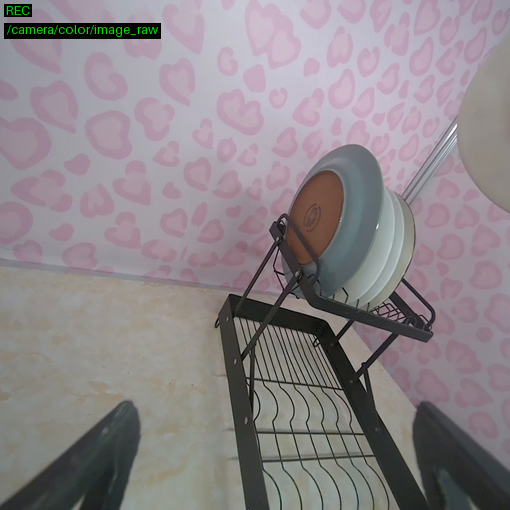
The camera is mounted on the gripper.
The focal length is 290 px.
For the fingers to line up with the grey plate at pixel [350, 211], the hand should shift 0.10 m to the right.
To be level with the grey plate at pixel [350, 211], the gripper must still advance 0.28 m.
